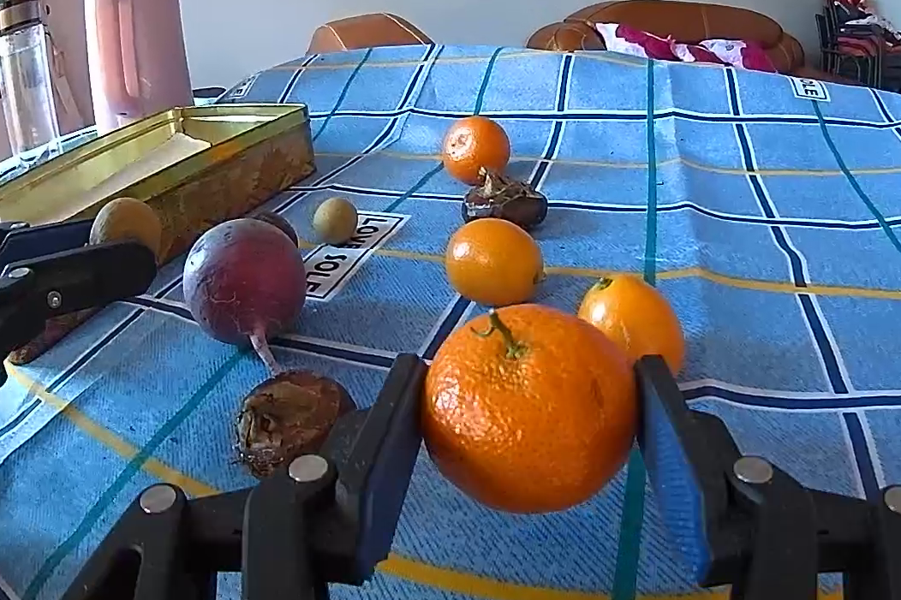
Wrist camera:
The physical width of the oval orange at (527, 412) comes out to 0.043m.
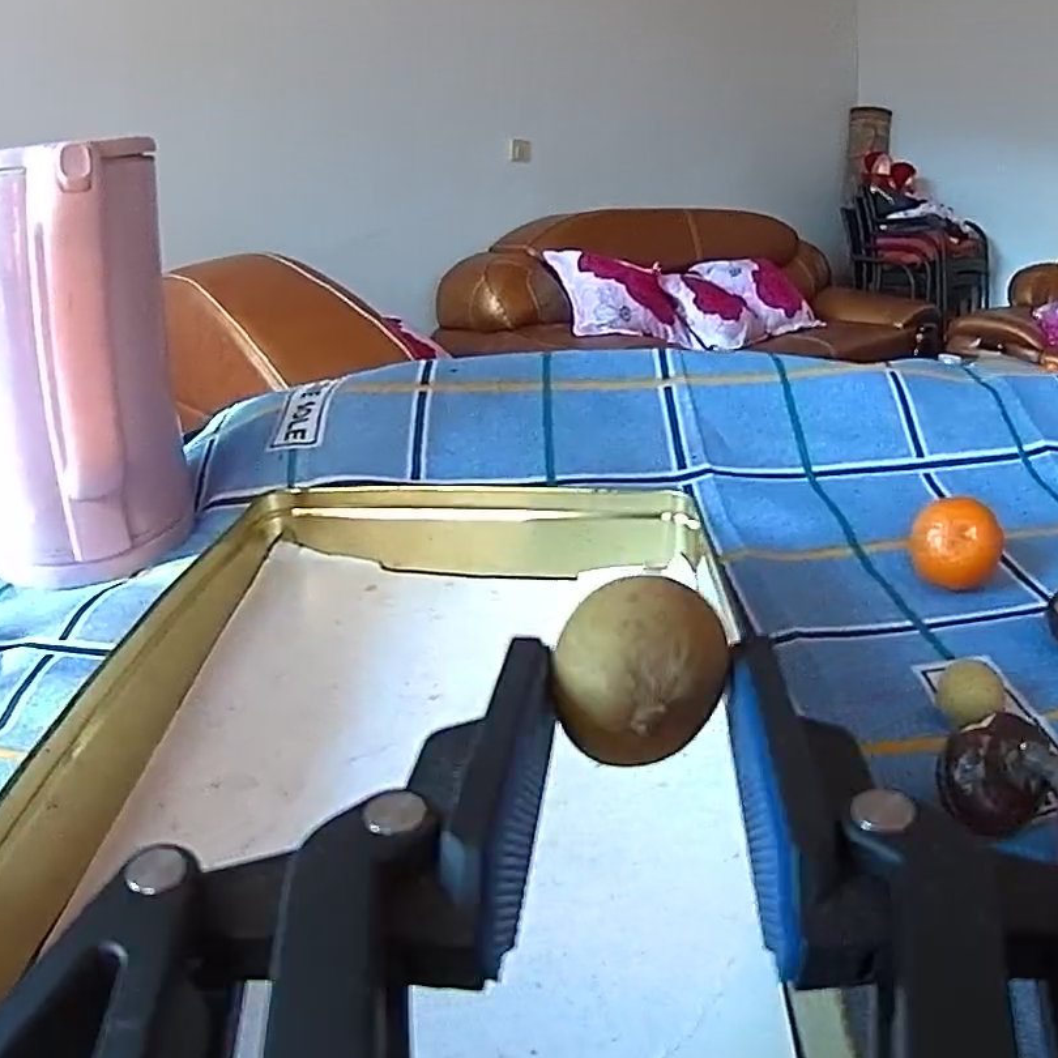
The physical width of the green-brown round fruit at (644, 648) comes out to 0.024m.
